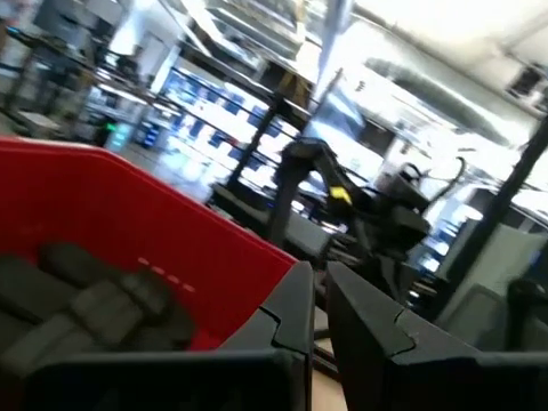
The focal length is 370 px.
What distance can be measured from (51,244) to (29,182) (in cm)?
14.0

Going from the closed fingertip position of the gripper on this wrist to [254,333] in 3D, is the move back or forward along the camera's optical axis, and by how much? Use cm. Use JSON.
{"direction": "back", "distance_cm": 4.4}

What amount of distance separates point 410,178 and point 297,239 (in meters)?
0.682

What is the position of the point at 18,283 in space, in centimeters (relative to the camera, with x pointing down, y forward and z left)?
(9.8, 46.6, 31.9)

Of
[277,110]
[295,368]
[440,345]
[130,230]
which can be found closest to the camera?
[295,368]

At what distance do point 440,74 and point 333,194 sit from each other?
4.185m

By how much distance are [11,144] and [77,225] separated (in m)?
0.211

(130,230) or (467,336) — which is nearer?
(130,230)

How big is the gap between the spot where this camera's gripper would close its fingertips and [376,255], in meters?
0.432

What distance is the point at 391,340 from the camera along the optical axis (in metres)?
0.061

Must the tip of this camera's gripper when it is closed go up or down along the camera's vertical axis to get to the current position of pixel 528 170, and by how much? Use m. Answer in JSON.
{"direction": "up", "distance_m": 0.088}

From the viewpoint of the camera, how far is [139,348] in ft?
1.502

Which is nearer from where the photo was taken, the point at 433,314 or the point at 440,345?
the point at 440,345

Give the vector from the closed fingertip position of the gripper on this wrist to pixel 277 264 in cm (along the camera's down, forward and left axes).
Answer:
(7.9, 51.7, 0.6)

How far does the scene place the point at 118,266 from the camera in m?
0.643

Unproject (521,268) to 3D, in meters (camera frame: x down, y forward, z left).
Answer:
(0.606, 3.433, -2.366)

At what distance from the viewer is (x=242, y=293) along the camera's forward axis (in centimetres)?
63.2

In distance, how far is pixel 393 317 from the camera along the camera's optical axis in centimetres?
6.9

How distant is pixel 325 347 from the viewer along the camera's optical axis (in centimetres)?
85.1

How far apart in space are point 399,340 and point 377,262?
18.16 inches

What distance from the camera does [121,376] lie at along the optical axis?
36 mm

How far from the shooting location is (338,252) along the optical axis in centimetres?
53.6

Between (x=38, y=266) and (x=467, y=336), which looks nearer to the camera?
(x=38, y=266)

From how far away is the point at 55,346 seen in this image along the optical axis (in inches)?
14.22

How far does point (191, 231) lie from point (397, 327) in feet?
1.944

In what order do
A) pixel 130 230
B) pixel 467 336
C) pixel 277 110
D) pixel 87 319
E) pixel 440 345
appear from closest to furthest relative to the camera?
pixel 440 345 < pixel 87 319 < pixel 130 230 < pixel 277 110 < pixel 467 336

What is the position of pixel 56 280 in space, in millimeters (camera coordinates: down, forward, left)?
(104, 515, 300)
